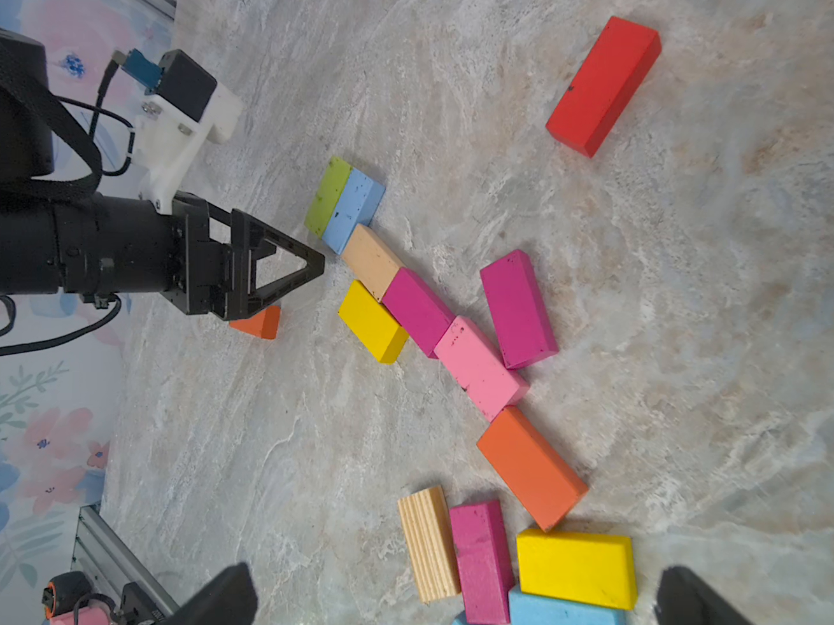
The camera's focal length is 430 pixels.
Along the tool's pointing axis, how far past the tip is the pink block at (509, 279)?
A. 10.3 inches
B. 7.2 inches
B
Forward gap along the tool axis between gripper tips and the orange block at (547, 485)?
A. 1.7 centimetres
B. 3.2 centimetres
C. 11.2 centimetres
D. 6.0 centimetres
C
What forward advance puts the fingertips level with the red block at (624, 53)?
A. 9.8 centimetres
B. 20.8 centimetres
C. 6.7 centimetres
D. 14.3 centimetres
B
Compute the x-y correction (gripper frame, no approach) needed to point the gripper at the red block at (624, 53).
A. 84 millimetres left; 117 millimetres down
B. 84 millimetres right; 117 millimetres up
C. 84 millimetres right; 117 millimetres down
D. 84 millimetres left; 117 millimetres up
B
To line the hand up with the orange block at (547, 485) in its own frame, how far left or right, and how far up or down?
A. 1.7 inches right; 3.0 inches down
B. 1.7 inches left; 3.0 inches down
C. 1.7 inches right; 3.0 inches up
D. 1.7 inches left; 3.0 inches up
A
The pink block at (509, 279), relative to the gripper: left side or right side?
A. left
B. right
B
